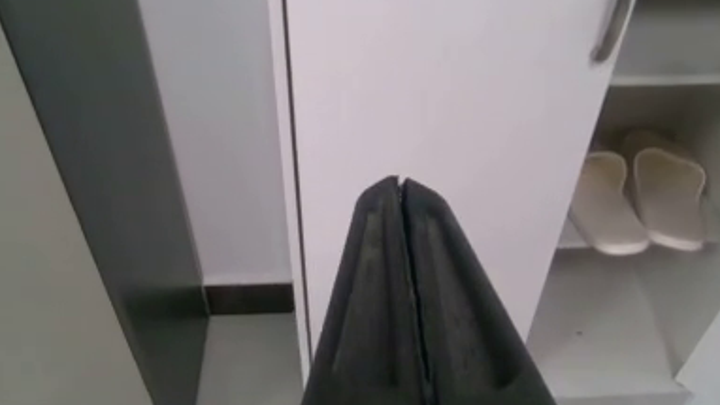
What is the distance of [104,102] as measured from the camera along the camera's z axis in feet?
2.26

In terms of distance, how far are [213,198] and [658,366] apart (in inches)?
30.69

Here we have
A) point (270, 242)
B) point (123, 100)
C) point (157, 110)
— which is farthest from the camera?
point (270, 242)

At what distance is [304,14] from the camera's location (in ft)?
1.55

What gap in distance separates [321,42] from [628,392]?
761mm

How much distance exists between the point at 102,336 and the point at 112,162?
0.21m

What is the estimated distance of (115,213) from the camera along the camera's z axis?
713mm

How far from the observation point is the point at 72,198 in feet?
1.93

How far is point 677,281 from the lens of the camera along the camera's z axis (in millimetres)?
963

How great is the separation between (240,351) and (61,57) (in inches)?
28.16

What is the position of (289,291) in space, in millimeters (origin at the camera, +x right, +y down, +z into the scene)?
(-142, 174, 1195)

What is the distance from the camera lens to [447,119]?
556 millimetres

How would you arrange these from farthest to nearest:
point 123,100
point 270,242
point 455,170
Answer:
point 270,242
point 123,100
point 455,170

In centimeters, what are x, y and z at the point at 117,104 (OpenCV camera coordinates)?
(-29.1, -11.6, 73.3)

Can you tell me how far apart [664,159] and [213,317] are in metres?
0.85

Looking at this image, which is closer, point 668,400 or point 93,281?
point 93,281

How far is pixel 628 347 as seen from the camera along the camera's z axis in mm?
999

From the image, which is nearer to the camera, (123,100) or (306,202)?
(306,202)

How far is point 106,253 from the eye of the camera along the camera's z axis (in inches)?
26.48

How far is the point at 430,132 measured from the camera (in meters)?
0.56

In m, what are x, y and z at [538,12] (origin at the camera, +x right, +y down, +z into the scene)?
(0.139, -0.150, 0.496)

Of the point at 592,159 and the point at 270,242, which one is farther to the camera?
the point at 270,242

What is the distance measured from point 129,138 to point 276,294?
533 millimetres
